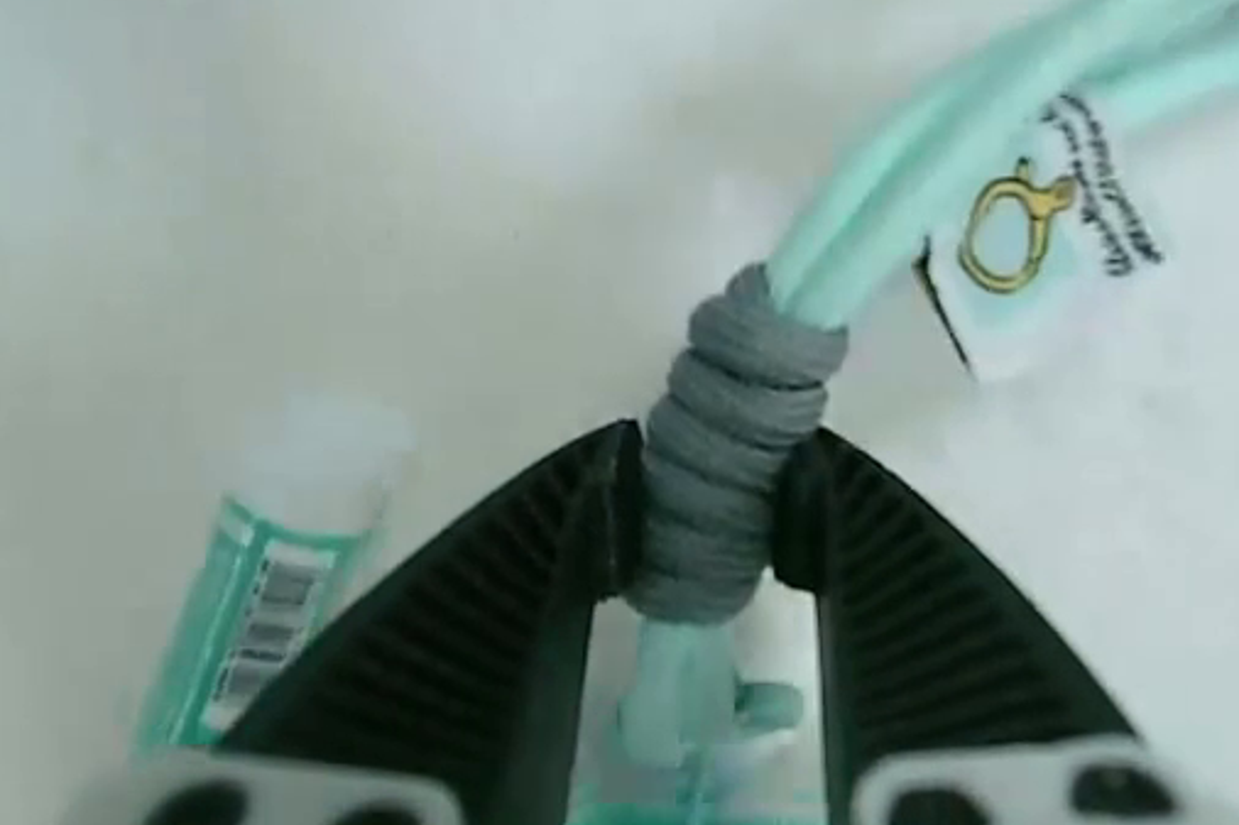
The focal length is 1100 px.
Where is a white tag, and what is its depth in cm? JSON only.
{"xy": [1022, 263], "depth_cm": 14.1}
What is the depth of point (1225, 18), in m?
0.148
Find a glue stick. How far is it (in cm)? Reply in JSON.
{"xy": [309, 490], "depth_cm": 16.9}
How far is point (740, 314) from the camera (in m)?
0.129
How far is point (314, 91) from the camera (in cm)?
16.6
